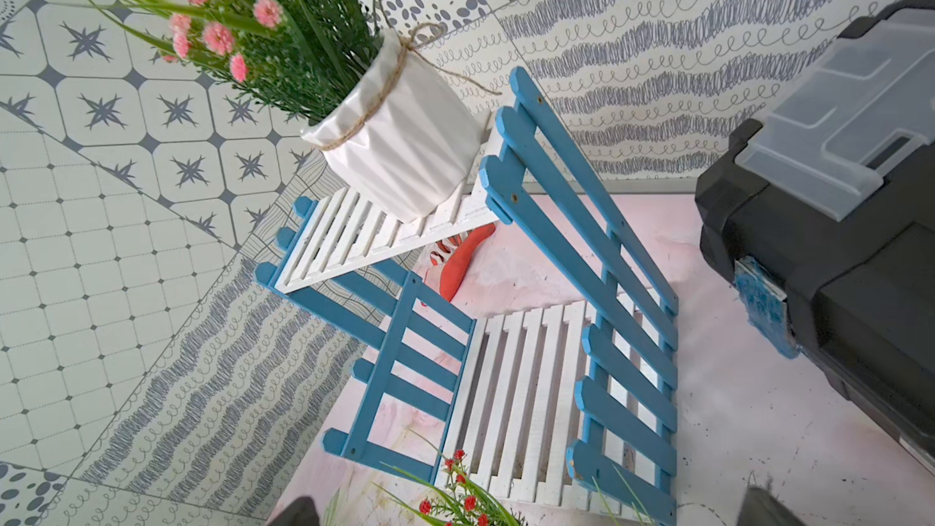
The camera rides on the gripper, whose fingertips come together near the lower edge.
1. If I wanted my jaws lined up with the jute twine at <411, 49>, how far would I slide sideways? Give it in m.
left by 0.071 meters
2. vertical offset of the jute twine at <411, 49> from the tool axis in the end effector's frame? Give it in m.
up by 0.084 meters
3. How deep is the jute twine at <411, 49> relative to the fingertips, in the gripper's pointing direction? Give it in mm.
~227 millimeters
